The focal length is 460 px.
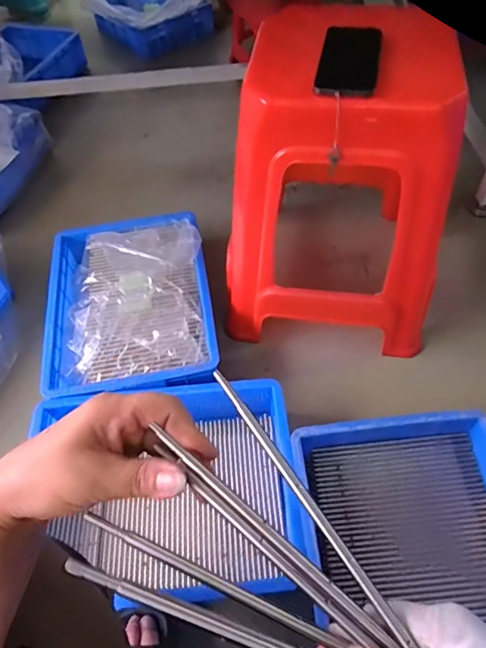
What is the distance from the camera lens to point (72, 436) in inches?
10.73

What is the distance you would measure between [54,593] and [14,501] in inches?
17.70

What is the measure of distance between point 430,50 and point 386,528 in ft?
2.153

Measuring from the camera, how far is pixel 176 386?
77.2cm

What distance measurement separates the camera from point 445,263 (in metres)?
0.999

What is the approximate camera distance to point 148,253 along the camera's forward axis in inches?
36.44

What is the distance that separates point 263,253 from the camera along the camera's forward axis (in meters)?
0.752

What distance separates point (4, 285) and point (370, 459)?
79.9cm

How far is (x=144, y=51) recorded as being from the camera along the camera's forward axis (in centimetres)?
150.0

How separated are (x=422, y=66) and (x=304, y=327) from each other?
0.483 meters

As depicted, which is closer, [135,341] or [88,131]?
[135,341]

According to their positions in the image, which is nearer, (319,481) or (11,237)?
(319,481)

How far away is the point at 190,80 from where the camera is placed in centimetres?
129.2

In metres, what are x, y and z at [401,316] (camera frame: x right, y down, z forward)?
(0.275, -0.012, 0.803)

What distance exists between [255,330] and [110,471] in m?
0.630

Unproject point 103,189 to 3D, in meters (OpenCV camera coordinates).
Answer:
(-0.392, -0.378, 1.302)

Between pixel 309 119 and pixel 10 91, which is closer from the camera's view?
pixel 309 119

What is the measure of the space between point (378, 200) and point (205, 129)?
53.0cm

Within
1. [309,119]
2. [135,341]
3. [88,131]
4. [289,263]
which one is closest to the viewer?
[309,119]

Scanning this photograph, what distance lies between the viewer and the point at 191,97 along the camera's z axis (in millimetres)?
1294

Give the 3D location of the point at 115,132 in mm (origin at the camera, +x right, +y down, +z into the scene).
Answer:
(-364, -545, 1321)

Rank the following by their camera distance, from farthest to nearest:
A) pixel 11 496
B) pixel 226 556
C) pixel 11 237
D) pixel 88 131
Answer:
pixel 88 131
pixel 11 237
pixel 226 556
pixel 11 496

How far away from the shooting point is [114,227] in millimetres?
1011
